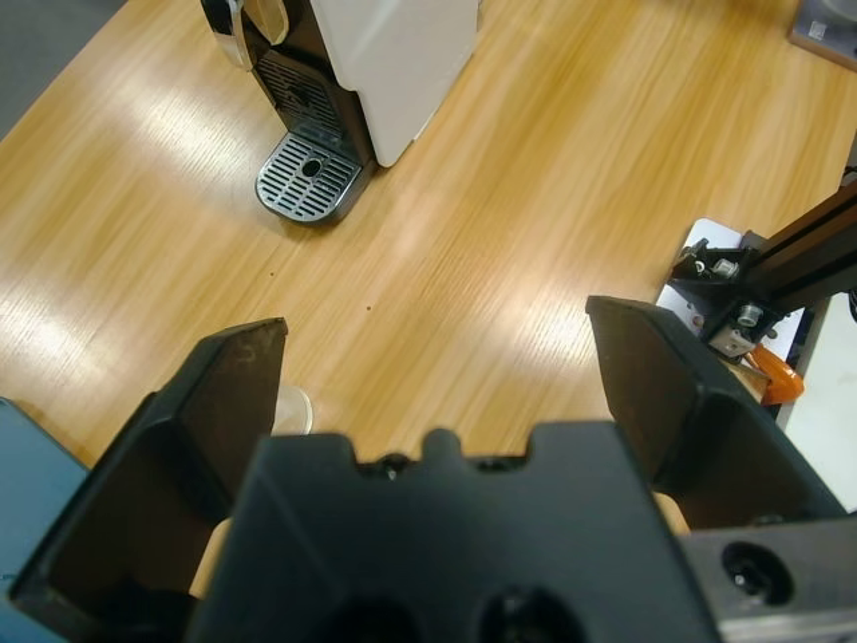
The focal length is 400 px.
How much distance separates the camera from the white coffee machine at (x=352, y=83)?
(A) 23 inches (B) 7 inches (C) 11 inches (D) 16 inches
C
